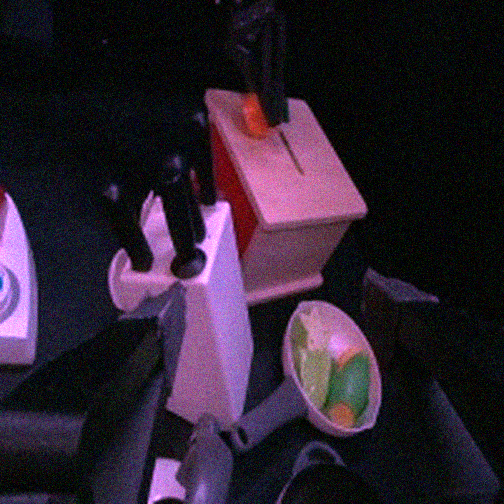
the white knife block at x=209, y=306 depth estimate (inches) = 11.0
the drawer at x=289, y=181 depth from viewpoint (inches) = 16.2
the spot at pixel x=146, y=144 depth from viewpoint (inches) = 20.8
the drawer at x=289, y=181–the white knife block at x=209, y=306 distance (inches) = 6.7
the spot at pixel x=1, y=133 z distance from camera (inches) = 17.1
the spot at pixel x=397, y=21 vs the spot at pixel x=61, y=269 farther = spot at pixel x=397, y=21
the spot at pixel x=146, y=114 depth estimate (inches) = 22.2
